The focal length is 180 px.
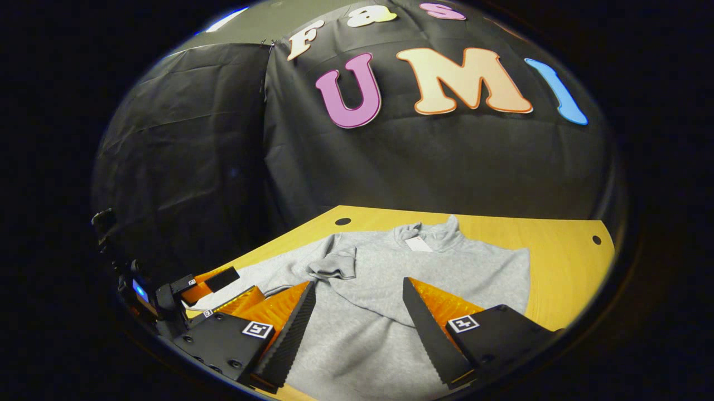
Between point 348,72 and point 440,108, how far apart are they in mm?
357

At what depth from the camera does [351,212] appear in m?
0.701

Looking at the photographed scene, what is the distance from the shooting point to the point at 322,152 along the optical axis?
0.687 metres

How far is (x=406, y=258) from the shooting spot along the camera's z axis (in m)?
0.343

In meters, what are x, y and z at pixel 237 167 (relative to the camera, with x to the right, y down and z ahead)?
(-0.614, -0.219, 0.745)

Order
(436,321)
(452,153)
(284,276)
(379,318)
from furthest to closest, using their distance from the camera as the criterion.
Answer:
(452,153) → (284,276) → (379,318) → (436,321)

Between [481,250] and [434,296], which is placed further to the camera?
[481,250]

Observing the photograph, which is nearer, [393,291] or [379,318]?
[379,318]

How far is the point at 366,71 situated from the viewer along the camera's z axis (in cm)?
43.1

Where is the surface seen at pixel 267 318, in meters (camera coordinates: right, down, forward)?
(-0.055, 0.079, 0.077)

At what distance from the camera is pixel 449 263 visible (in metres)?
0.293

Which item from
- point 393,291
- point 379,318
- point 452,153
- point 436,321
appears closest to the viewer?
point 436,321

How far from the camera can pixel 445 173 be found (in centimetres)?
47.6

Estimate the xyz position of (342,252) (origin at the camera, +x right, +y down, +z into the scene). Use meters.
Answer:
(-0.034, 0.122, 0.391)

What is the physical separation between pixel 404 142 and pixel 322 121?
1.111 feet

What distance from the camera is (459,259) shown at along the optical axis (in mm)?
292

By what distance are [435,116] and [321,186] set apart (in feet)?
1.820

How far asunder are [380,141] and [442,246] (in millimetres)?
405

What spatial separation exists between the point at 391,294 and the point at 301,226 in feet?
1.639

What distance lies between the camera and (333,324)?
0.209m

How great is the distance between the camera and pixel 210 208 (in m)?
0.659

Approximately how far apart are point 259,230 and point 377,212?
2.341ft
